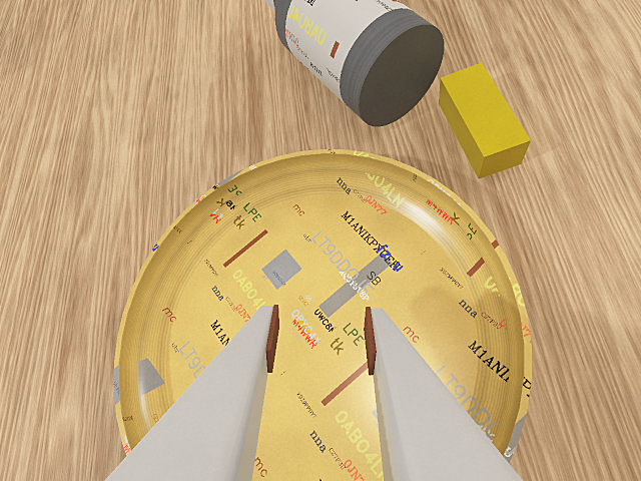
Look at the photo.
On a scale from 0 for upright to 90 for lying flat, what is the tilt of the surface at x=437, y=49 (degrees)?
0
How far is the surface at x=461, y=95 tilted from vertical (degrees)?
90
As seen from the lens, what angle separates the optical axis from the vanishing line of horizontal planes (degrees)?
64
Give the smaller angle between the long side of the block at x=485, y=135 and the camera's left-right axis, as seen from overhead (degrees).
75
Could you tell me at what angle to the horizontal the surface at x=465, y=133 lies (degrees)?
89
